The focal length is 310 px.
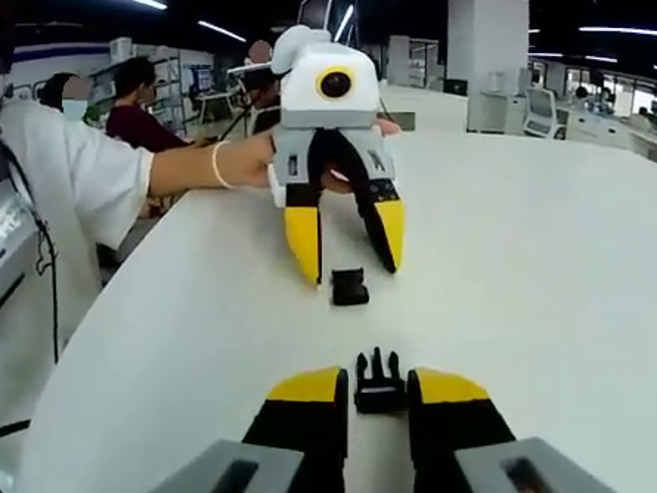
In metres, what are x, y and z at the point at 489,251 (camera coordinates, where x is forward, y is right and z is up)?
(0.215, 0.122, -0.005)

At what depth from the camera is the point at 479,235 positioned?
23.8 centimetres

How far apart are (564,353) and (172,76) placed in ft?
21.02

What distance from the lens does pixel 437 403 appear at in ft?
0.27

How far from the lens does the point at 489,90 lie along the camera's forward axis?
3713 millimetres

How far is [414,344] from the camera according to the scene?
0.15 m

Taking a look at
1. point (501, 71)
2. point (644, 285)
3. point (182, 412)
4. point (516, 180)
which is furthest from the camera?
point (501, 71)

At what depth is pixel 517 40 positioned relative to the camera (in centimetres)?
334.8

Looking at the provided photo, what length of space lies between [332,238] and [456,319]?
124 mm

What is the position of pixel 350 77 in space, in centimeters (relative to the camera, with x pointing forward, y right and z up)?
(19.7, 1.2, 11.9)

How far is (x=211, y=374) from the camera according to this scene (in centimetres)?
14.3

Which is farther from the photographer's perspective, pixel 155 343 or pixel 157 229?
pixel 157 229

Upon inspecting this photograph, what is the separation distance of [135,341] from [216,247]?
11.4 cm

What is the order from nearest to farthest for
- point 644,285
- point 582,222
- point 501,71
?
point 644,285
point 582,222
point 501,71

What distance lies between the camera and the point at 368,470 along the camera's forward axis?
3.78 inches

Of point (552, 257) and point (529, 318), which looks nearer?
point (529, 318)

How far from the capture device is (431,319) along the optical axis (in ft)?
0.54

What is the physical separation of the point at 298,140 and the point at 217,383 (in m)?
0.17

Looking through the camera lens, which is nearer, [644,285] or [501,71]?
[644,285]

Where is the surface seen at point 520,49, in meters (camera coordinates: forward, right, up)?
(3.408, 2.830, 3.084)

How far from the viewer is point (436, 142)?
1.812 feet

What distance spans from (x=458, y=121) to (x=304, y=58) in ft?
6.84

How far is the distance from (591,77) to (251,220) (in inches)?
230.83
